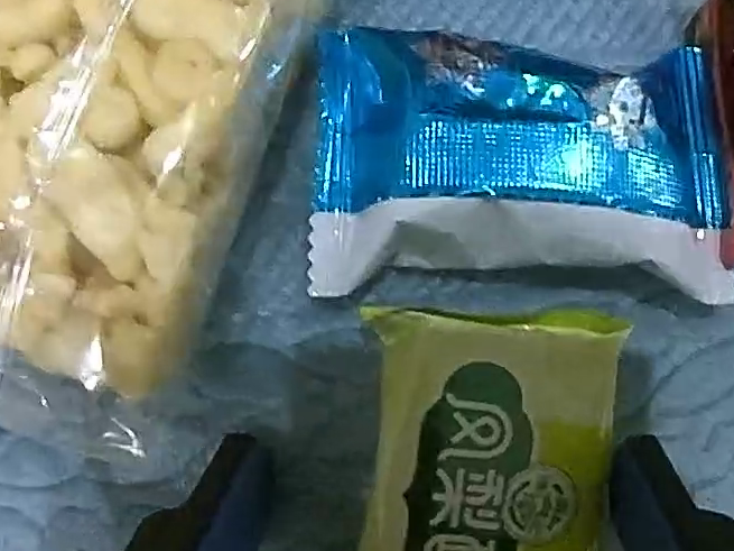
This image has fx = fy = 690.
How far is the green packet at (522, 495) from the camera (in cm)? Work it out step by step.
Real size ~ 3.7 cm
Opposite edges: (375, 475), (603, 507)
Size in pixels = sqrt((603 - 375)**2 + (507 - 475)**2) = 230 px
Depth = focal length * real size / size in pixels = 690 * 3.7 / 230 = 11.1 cm
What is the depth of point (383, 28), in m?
0.122
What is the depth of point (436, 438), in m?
0.104
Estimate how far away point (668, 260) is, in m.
0.105
